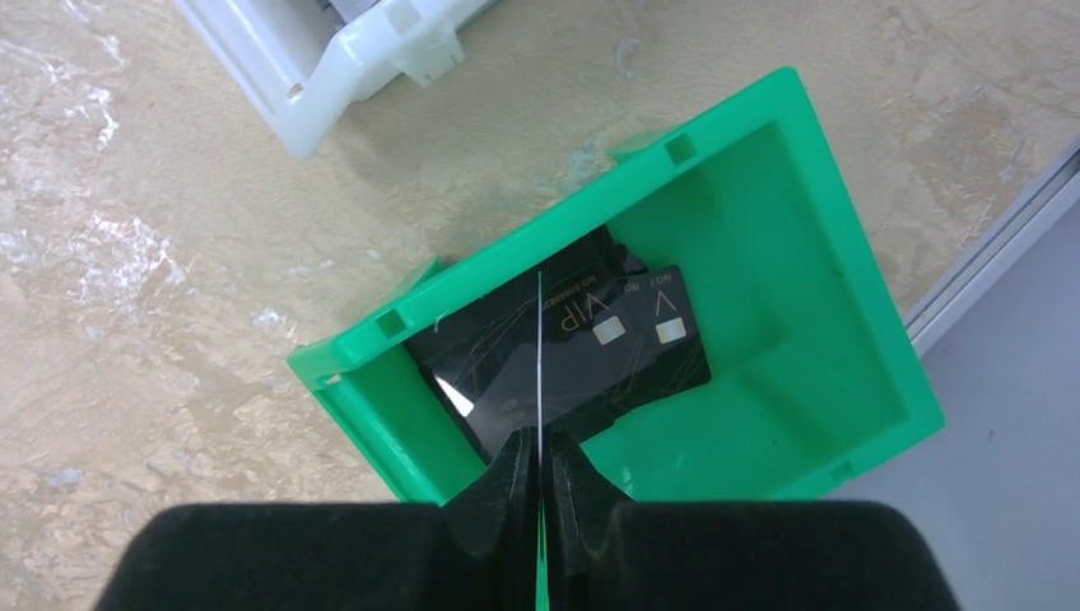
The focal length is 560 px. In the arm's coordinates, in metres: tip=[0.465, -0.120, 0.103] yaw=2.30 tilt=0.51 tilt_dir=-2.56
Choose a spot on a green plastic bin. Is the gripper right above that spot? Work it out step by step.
Green plastic bin: pixel (725, 203)
Going straight down, the gripper lands at: (529, 320)
Gap right in the image ≈ 0.075 m
Gap up in the image ≈ 0.046 m
Image right, in the arm's axes = (cos(yaw), sin(yaw)) = (cos(2.30), sin(2.30)) = (-0.666, 0.746)
Image up, in the arm's axes = (-sin(yaw), cos(yaw)) = (-0.746, -0.666)
Move = gap right × image right + gap up × image up = 0.075 × (-0.666, 0.746) + 0.046 × (-0.746, -0.666) = (-0.084, 0.025) m
Goal = tip + move = (0.465, -0.120) + (-0.084, 0.025) = (0.381, -0.095) m
Distance to move = √((-0.084)² + 0.025²) = 0.088 m
Lined up (within 0.02 m)? 0.088 ≥ 0.02, so no
